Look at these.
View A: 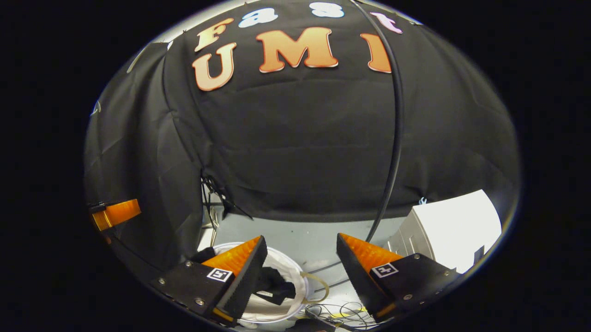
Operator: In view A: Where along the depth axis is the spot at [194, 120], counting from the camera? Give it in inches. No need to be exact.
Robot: 30 inches
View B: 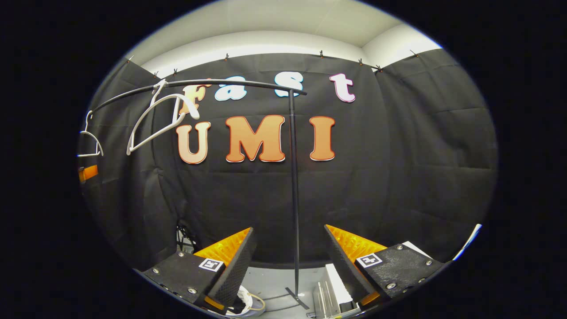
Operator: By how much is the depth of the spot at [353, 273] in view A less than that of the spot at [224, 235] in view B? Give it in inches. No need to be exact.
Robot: 32 inches
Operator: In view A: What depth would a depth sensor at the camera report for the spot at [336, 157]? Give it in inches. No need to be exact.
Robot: 30 inches
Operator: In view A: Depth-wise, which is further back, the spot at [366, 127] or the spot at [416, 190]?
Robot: the spot at [416, 190]
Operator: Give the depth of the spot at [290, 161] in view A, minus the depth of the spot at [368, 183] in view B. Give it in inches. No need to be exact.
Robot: -5 inches
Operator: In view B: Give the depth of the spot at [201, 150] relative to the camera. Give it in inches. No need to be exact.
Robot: 35 inches
